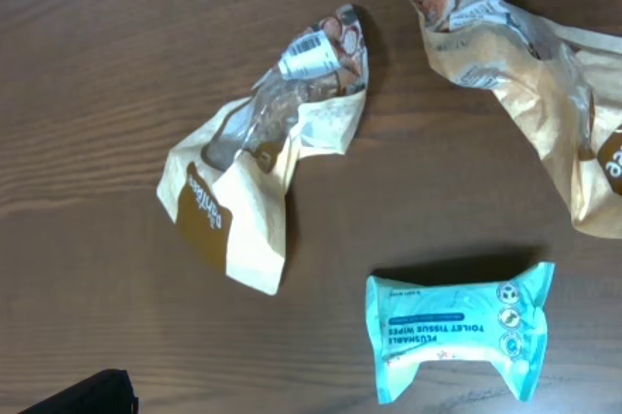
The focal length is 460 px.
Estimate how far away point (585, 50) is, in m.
0.295
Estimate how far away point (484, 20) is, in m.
0.259
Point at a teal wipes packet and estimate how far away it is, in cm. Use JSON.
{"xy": [468, 321], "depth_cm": 27.9}
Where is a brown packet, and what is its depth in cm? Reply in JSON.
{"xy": [232, 240], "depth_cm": 33.4}
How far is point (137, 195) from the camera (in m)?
0.414
